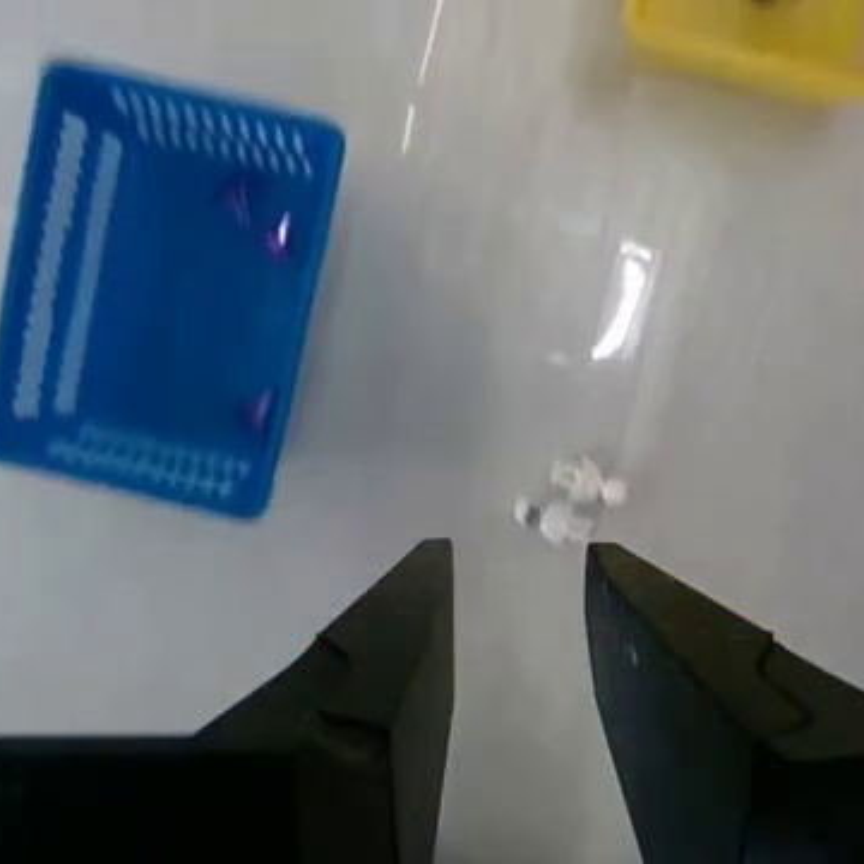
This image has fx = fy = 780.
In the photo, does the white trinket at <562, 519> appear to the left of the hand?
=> No
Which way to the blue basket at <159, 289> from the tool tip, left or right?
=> Left
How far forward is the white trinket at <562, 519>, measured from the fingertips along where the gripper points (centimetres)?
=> 22.2 cm
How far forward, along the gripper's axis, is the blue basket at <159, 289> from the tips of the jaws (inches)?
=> 9.7 in
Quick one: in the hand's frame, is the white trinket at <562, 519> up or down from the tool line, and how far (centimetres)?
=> Down by 9.8 cm
